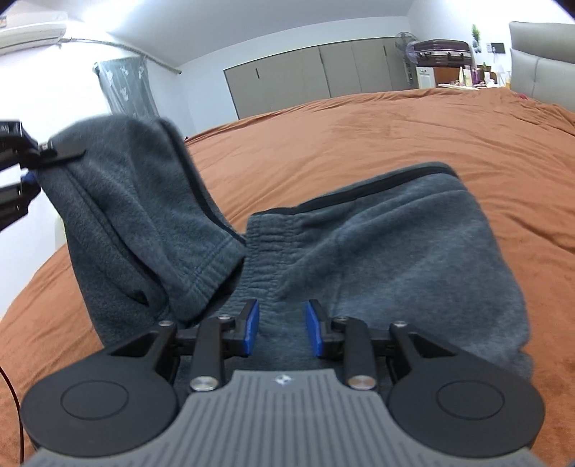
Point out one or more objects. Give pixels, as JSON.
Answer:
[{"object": "pants", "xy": [395, 252]}, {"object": "bed", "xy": [395, 126]}]

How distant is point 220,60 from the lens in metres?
2.632

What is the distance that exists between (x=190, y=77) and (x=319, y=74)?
62.93 inches

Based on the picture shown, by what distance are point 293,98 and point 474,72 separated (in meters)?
2.056

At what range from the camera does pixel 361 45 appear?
92.86 inches

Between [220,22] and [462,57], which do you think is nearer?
[462,57]

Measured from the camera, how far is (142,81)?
221.5cm

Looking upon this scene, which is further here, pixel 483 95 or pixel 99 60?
pixel 99 60

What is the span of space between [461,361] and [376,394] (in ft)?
0.099

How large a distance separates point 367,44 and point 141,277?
330.3 centimetres

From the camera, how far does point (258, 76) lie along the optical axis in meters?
2.689

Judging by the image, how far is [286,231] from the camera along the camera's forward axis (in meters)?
0.192

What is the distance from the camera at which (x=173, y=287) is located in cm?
15.4

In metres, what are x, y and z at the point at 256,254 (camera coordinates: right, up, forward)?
(-0.021, -0.009, 0.187)

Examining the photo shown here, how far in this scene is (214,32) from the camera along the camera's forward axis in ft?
7.358

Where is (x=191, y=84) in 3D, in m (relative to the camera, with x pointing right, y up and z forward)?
(-1.189, 1.963, 2.818)

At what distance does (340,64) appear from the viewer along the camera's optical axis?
2523 mm

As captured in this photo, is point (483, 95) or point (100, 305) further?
point (483, 95)
